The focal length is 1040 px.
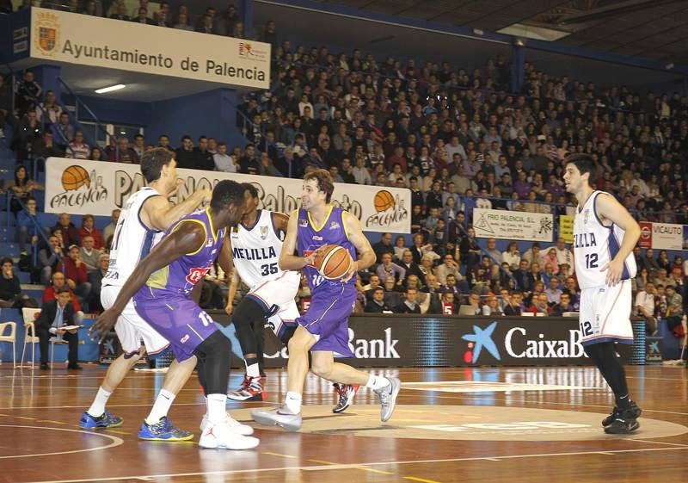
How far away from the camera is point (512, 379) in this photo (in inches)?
656

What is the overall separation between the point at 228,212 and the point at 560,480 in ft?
9.68

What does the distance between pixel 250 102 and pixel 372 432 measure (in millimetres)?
19372

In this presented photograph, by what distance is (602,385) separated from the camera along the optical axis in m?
15.4

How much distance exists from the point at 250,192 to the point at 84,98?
1877 centimetres

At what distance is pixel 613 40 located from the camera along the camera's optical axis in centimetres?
3569

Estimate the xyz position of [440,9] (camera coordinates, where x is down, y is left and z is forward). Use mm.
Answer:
(-7067, -2945, 31781)

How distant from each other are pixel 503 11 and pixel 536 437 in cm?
2528

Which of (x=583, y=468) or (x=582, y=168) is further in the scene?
(x=582, y=168)

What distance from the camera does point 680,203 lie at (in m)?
32.9

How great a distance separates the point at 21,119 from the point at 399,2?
43.1 ft

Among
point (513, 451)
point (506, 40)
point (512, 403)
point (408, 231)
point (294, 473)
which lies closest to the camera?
point (294, 473)

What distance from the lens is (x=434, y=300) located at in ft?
70.9

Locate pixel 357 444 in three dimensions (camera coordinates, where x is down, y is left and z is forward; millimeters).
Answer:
(1473, -97, 7578)

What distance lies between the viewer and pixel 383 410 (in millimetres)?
9047

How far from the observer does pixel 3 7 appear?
2438 cm

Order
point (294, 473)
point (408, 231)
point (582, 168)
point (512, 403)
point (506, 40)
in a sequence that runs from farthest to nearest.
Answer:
point (506, 40), point (408, 231), point (512, 403), point (582, 168), point (294, 473)

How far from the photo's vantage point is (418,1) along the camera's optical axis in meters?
31.1

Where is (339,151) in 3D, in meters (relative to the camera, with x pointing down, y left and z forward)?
(-2.25, 0.12, 26.25)

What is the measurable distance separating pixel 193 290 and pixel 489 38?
26780mm

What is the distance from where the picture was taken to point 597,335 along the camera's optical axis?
868 cm

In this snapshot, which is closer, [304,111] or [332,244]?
[332,244]

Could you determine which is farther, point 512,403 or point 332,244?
point 512,403
